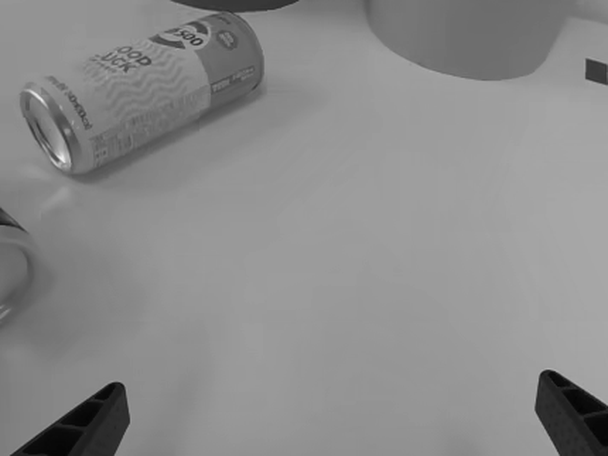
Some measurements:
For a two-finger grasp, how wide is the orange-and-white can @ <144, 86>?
The orange-and-white can @ <144, 86> is approximately 5.3 cm in width.
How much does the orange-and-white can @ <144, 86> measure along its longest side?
The estimated length of the orange-and-white can @ <144, 86> is 14.1 cm.
